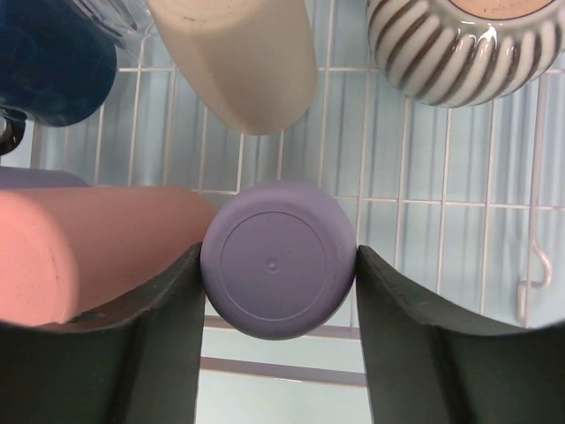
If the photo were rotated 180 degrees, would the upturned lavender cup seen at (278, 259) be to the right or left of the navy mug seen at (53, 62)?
left
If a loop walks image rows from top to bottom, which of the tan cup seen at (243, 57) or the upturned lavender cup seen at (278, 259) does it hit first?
the tan cup
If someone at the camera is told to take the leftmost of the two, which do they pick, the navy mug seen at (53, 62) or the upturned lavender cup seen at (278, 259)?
the navy mug
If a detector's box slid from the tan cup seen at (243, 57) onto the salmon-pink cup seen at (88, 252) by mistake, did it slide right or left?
left
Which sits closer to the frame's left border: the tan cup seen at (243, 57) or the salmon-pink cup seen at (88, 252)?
the salmon-pink cup
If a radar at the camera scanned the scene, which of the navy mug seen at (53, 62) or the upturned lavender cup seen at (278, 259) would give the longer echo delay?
the navy mug
